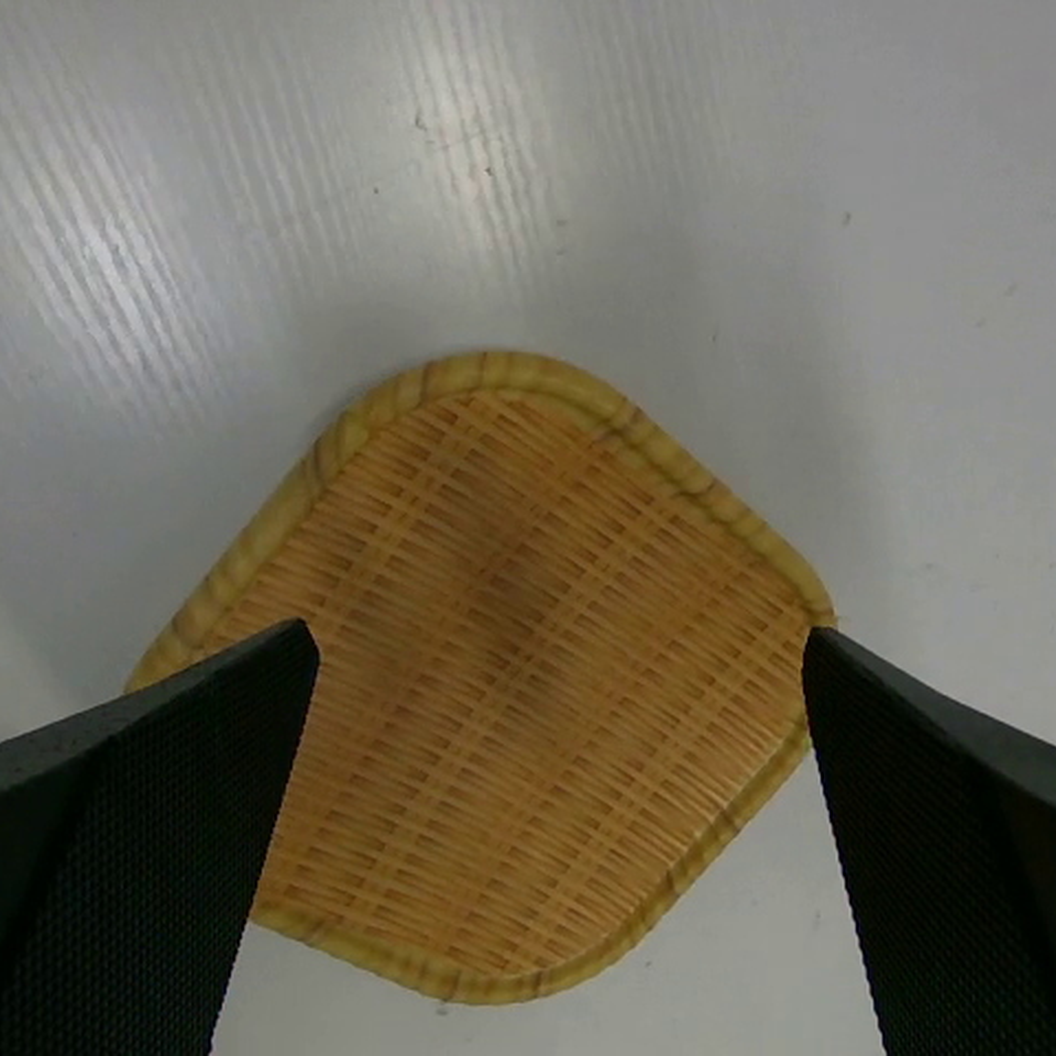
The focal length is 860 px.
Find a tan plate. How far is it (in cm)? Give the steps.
Location: (559, 625)
Edge pixels: (268, 926), (689, 455)
Apparent span = sqrt((689 - 268)^2 + (926 - 455)^2) = 632 px
Physical span: about 19.8 cm
Depth = focal length * physical span / apparent span = 860 * 19.8 / 632 = 26.9 cm
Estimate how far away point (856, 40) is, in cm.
25.2
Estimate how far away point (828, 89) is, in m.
0.26
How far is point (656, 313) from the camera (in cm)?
26.2
